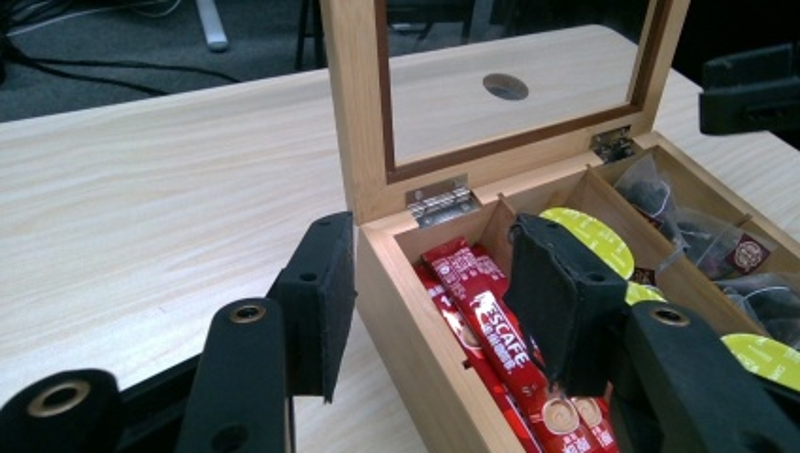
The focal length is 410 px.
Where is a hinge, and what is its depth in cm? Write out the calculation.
Position in the image: (440, 202)
Edge pixels: (435, 183), (448, 220)
Apparent size = sqrt((448 - 435)**2 + (220 - 183)**2) = 39 px
True size ~ 2.1 cm
Depth = focal length * true size / apparent size = 410 * 2.1 / 39 = 22.1 cm
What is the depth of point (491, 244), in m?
0.239
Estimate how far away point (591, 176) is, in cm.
24.8
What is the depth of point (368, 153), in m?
0.185
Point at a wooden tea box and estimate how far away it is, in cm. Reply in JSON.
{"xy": [478, 125], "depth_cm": 22.2}
